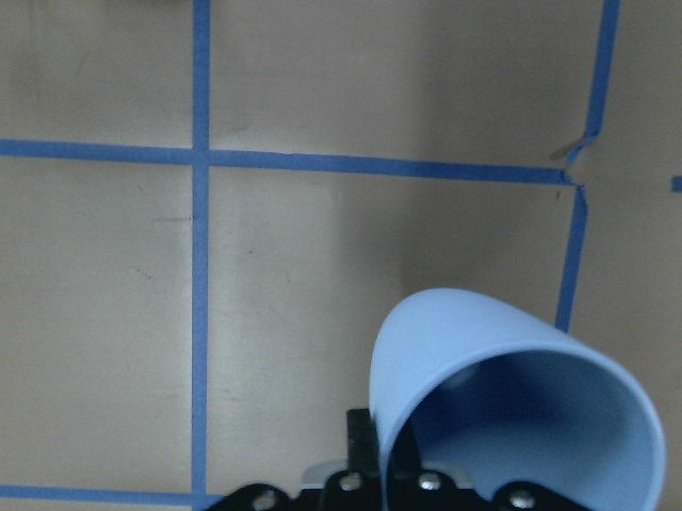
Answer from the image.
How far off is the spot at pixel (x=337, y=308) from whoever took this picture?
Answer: About 0.32 m from the camera.
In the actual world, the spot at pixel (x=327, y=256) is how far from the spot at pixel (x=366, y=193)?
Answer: I get 0.05 m.
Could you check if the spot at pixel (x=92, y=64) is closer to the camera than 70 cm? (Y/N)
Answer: Y
